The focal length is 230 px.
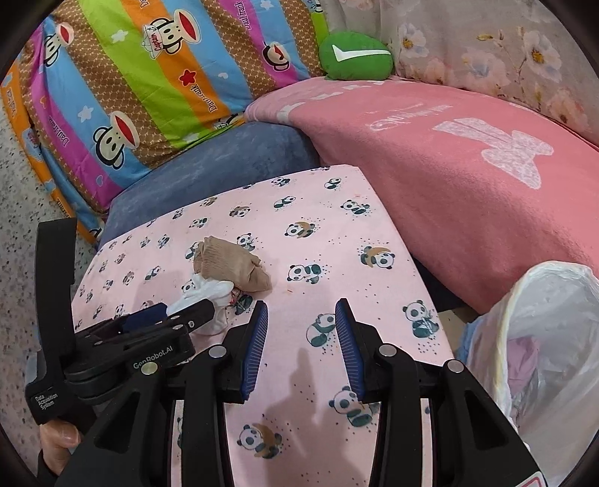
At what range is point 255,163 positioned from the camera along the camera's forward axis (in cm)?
60.1

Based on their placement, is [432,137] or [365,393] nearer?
[365,393]

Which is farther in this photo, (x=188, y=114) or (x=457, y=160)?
(x=188, y=114)

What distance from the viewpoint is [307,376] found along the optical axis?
6.41 inches

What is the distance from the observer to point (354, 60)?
76.0 cm

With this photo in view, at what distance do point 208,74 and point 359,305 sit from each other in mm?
936

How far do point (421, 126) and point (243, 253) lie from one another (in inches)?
14.30

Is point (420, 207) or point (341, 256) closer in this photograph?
point (341, 256)

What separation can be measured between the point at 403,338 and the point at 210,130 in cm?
97.6

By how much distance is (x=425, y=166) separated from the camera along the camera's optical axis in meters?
0.292

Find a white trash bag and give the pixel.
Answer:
(539, 337)

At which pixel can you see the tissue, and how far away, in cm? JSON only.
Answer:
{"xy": [210, 296], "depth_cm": 19.4}

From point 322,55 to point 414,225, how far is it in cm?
98.4

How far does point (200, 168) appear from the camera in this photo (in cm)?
60.6

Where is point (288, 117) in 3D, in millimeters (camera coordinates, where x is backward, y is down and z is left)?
(-614, -404, 37)

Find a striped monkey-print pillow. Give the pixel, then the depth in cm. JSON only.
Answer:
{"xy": [142, 86], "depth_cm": 51.5}

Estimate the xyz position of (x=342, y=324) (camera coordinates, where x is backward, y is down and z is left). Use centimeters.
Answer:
(-10.3, 3.3, -1.9)

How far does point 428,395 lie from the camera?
2.39 inches

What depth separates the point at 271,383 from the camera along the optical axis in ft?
0.540

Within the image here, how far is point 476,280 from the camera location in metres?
0.284

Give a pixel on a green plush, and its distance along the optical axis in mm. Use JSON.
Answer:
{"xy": [356, 56], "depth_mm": 746}
